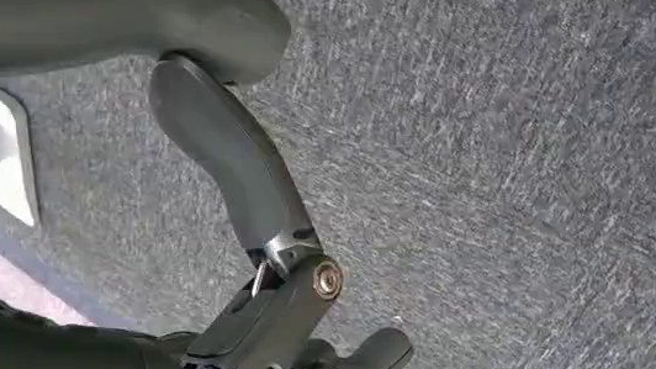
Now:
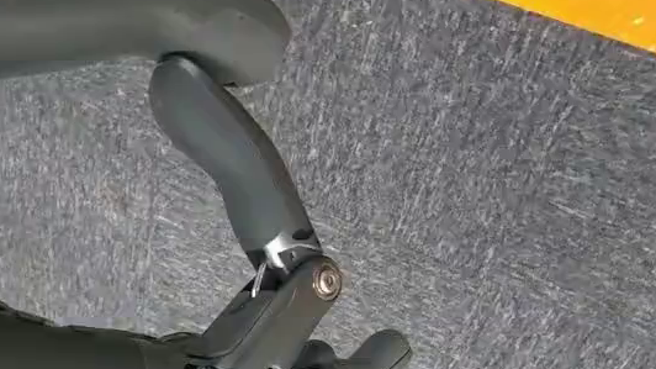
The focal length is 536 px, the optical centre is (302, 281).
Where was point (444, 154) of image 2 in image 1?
[571, 104]
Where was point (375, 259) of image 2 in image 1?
[475, 219]
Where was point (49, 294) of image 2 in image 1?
[136, 230]
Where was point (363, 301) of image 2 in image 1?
[455, 263]
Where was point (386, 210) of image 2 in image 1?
[494, 165]
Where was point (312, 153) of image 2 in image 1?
[416, 97]
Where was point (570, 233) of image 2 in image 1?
out of view
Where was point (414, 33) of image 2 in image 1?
out of view
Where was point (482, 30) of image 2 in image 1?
out of view
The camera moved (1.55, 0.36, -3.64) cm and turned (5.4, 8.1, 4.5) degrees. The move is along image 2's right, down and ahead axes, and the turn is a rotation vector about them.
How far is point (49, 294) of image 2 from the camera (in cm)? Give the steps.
Match in image 1: (136, 230)
Lens distortion: small
Corrected for the turn = (136, 230) rotated by (-5.4, -8.1, -4.5) degrees = (48, 296)
Disparity in y = 296 - 294 = 2 px, too small to triangulate
Depth by eye ≈ 106.0 cm
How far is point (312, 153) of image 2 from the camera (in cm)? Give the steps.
Match in image 1: (416, 97)
Lens distortion: small
Corrected for the turn = (416, 97) rotated by (-5.4, -8.1, -4.5) degrees = (325, 150)
Disparity in x = 325 - 312 = 13 px
Pixels from centre = 325 - 302 = 23 px
Depth = (focal length × move right - pixels from centre × move ahead) / disparity = (536 × 1.55 - 23 × (-3.64)) / 13 = (830.8 - (-83.72)) / 13 = 914.52 / 13 = 70.3 cm
